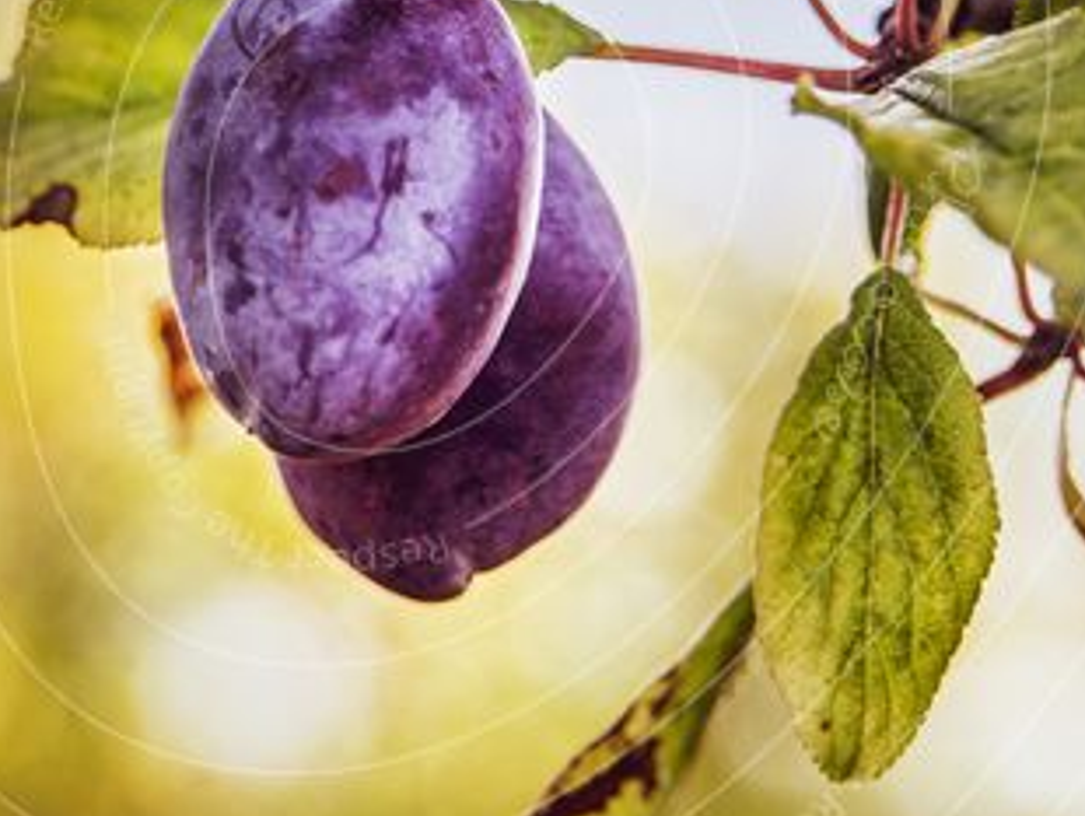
Would you say point 61,131 is behind the purple plum seen at 348,190, depth-wise, from the camera's view? (Y/N)
Y

Would you say point 103,208 is behind point 393,78, depth-wise, from the camera's view? (Y/N)
Y

What's the camera depth reading for the leaf stem seen at 733,64? [cm] Answer in a sentence.
That's 24.7 centimetres.

how far the purple plum seen at 348,190 from the leaf stem seen at 733,64
[cm] Tell me briefly.
4.2 centimetres or so.

What's the distance from my viewpoint to point 337,323? [cm] Tell me briefly.
Roughly 22.0 centimetres from the viewpoint.

